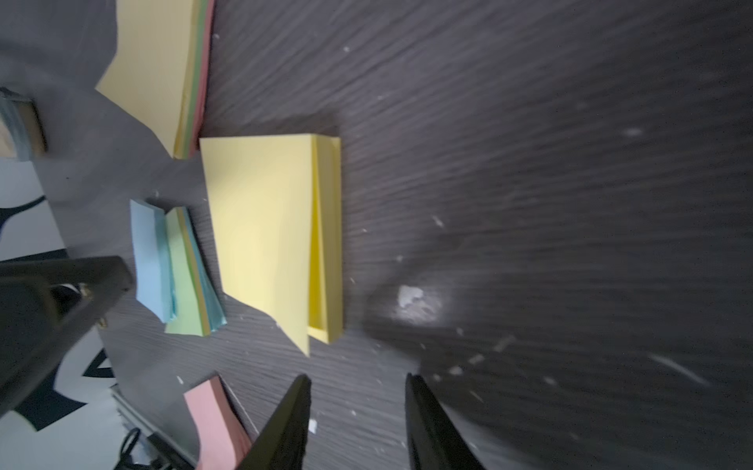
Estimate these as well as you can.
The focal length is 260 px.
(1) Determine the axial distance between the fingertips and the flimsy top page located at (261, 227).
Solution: Around 36 mm to go.
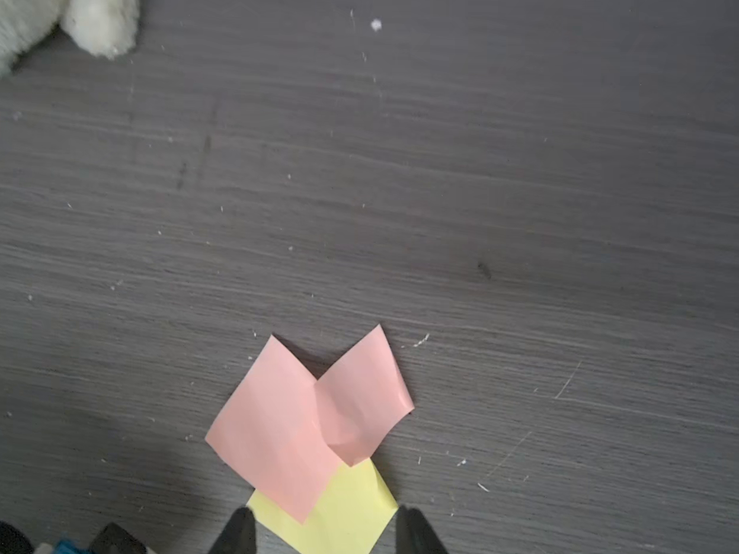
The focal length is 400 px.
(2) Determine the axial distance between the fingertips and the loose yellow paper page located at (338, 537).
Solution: Around 91 mm to go.
